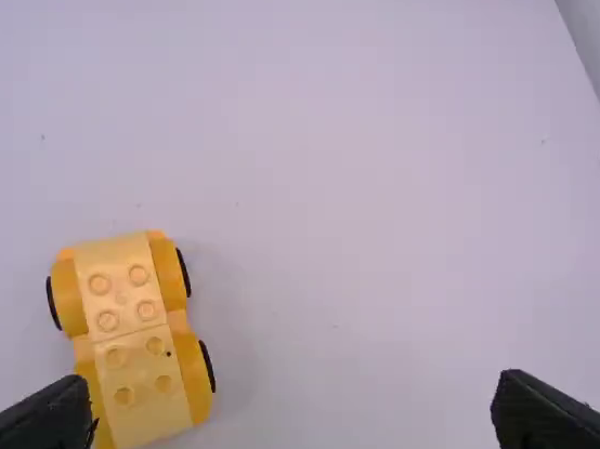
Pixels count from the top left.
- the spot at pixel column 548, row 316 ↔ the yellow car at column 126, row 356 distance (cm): 27.9
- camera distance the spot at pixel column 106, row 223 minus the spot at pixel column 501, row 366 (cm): -5.3
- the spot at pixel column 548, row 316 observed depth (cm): 29.9
